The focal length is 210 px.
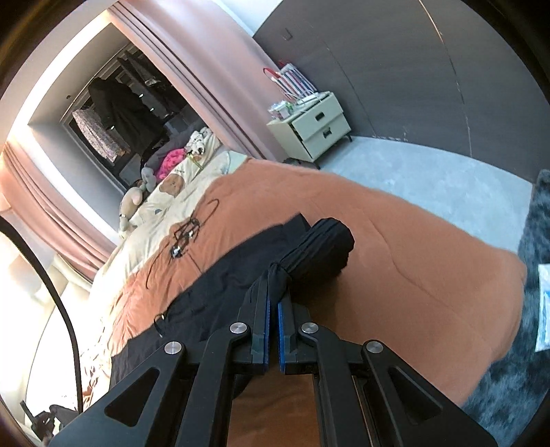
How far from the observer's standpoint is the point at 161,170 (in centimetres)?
131.0

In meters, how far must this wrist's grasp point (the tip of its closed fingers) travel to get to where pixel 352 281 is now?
0.162

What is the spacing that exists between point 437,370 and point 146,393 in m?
0.223

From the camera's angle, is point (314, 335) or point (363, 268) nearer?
point (314, 335)

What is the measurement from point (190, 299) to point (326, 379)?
38.6 centimetres

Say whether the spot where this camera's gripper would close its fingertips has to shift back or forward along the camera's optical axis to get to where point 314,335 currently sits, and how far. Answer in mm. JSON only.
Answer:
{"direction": "back", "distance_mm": 56}

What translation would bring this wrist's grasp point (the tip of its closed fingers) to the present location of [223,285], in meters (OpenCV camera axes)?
(-0.087, 0.050, 0.224)

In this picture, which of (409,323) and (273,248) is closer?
(409,323)

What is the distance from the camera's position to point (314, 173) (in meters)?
0.475

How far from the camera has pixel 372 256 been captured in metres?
0.267

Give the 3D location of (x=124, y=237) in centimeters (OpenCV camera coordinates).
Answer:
(-96.2, 2.3, 116.8)

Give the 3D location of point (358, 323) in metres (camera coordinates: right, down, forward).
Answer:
(0.094, 0.099, 0.217)

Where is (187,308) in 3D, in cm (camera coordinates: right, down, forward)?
(-16.3, 14.0, 37.0)

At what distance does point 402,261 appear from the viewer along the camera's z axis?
23.5 centimetres

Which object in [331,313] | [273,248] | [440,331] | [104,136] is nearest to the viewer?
[440,331]

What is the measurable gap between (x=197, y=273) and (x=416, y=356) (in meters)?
0.419

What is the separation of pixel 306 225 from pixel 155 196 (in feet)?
4.018

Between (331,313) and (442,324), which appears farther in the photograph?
(331,313)

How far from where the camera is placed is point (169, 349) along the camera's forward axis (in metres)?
0.061

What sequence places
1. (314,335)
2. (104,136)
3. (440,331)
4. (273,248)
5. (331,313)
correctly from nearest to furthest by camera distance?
(314,335) < (440,331) < (331,313) < (273,248) < (104,136)

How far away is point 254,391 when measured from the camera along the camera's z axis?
20.5 cm

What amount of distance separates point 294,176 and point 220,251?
0.243m

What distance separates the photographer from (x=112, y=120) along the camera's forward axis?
1016mm

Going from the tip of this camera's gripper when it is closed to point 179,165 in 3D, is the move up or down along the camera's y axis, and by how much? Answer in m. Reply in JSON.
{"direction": "up", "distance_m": 0.481}

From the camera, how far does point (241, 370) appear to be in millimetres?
64

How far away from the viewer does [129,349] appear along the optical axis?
16.18 inches

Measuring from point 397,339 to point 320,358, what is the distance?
177 mm
